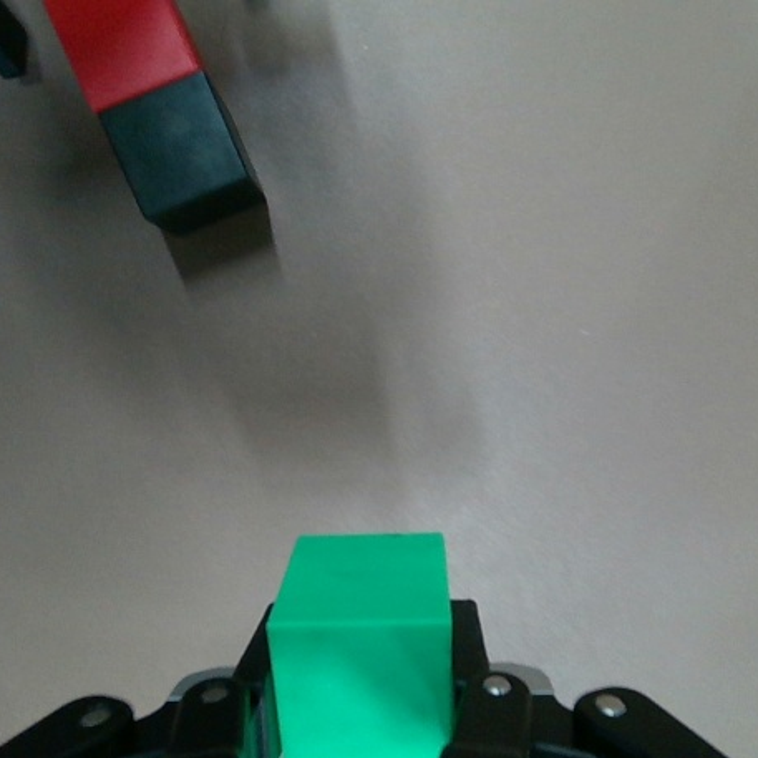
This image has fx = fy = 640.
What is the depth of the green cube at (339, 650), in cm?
12.0
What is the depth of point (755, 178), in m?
0.241
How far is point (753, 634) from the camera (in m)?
0.258
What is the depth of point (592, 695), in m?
0.112
